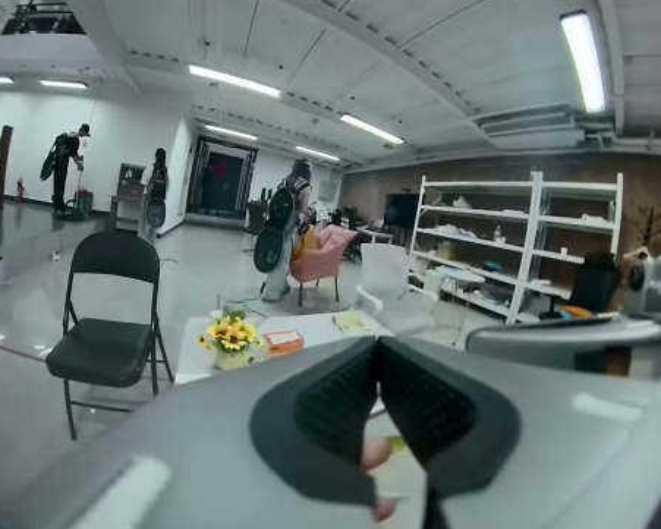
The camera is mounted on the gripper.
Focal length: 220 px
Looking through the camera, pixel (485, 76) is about 5ft away.
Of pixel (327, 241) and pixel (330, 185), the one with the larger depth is pixel (330, 185).
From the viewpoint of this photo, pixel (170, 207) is 14ft away.
